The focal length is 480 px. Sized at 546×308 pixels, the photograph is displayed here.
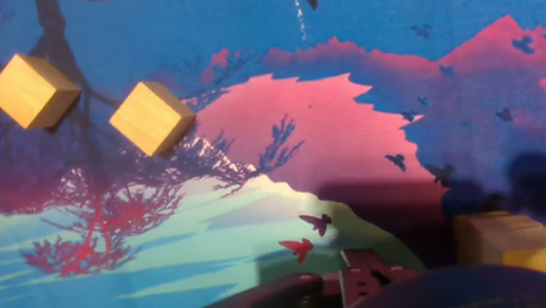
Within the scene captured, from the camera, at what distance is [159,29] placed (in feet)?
0.94

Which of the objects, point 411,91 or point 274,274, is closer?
point 411,91

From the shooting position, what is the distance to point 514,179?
277mm

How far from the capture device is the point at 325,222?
291mm

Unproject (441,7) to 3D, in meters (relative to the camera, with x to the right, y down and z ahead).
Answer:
(0.095, -0.082, 0.268)

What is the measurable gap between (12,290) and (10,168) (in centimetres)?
8.0

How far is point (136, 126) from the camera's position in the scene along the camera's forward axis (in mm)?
265

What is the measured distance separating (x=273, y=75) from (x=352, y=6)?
0.197 ft

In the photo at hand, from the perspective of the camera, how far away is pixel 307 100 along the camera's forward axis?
0.28 metres

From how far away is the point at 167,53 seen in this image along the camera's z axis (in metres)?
0.29

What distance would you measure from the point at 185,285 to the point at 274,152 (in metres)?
0.10

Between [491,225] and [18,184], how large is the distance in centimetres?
27.9

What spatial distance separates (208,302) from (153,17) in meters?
0.18

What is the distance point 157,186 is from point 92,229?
0.05 meters

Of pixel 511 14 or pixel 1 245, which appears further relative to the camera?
pixel 1 245

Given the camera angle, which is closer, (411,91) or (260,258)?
(411,91)

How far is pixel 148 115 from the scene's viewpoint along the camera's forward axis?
0.864ft

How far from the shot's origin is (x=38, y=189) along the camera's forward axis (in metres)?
0.31

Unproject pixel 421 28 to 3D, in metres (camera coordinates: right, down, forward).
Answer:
(0.085, -0.072, 0.271)

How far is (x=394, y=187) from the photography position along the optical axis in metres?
0.28

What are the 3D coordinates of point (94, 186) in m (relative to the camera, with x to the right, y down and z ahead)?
(-0.112, 0.021, 0.302)
